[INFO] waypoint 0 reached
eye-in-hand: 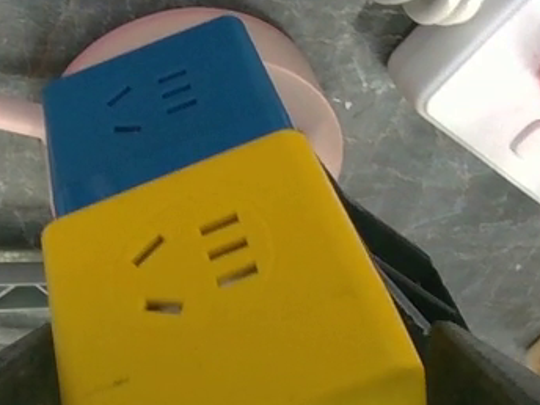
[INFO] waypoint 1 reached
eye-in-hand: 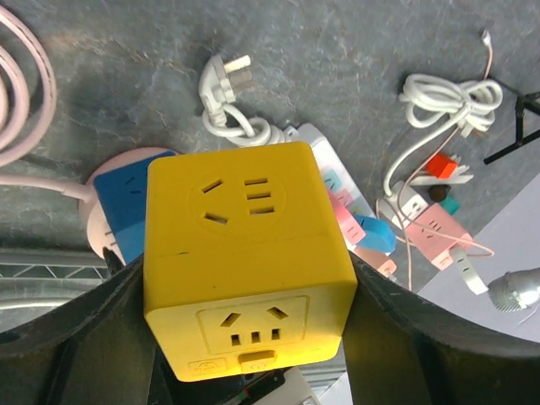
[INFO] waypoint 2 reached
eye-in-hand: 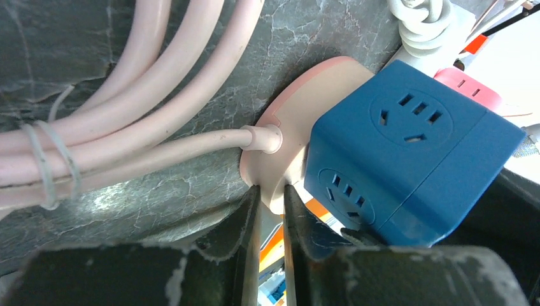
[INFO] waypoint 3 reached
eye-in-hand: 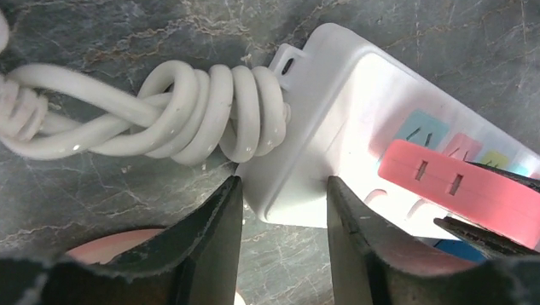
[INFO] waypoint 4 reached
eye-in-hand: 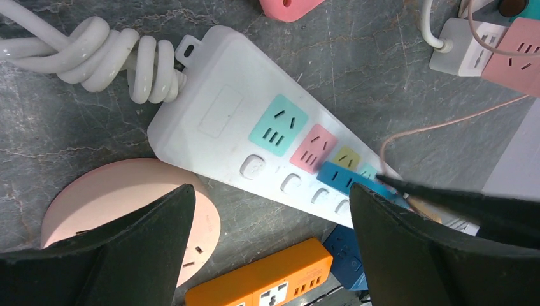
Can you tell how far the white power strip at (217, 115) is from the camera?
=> 0.149 m
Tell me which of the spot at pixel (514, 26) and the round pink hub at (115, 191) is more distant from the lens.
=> the spot at pixel (514, 26)
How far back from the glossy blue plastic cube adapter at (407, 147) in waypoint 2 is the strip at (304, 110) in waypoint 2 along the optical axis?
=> 0.027 m
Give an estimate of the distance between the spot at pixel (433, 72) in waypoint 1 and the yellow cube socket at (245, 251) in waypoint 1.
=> 0.393 m
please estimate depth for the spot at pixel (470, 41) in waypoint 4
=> 0.249 m
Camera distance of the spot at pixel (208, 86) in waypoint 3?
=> 0.111 m
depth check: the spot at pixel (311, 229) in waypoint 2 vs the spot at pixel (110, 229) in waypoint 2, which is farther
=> the spot at pixel (110, 229) in waypoint 2
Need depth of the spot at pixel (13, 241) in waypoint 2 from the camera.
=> 0.084 m
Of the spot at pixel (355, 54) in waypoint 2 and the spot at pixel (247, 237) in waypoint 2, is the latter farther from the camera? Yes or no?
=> no
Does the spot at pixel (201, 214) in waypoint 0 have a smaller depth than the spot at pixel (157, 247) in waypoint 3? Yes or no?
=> no
